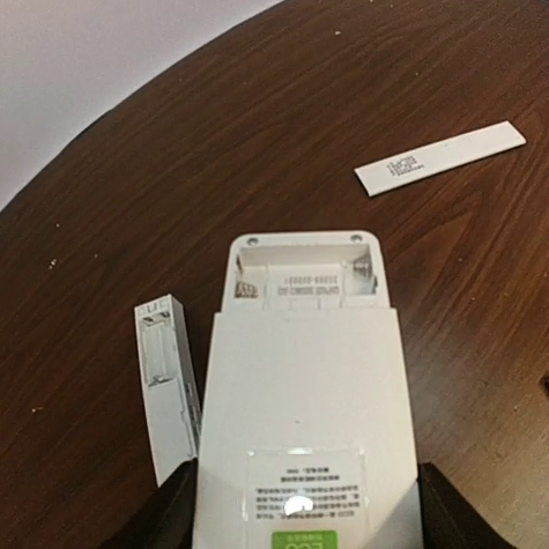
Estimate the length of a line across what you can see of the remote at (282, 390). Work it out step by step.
True size ≈ 5.4 cm
Edge pixels: (205, 390), (408, 390)
Apparent size = 408 − 205 = 203 px
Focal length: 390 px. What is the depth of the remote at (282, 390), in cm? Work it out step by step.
Distance = focal length × true size / apparent size = 390 × 5.4 / 203 = 10.4 cm
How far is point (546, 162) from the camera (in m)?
0.27
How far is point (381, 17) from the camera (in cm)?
41.8
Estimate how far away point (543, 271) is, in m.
0.23
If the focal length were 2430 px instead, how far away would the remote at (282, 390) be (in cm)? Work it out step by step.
Distance = focal length × true size / apparent size = 2430 × 5.4 / 203 = 64.6 cm
